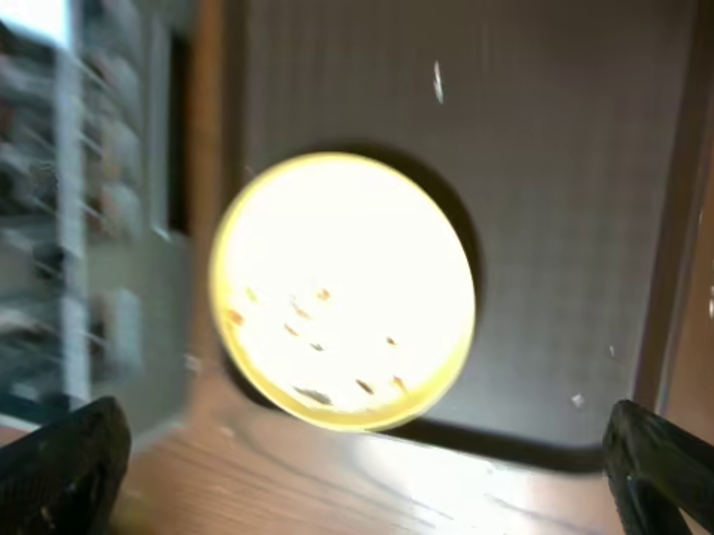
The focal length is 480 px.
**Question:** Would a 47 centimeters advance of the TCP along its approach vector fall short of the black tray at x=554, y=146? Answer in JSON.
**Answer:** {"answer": false}

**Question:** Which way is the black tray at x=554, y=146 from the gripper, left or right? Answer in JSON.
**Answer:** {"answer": "right"}

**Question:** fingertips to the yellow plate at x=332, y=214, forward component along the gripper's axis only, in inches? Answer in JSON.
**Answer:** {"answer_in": 9.6}

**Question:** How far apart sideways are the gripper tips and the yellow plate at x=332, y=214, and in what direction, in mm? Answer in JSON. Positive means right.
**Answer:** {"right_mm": -20}

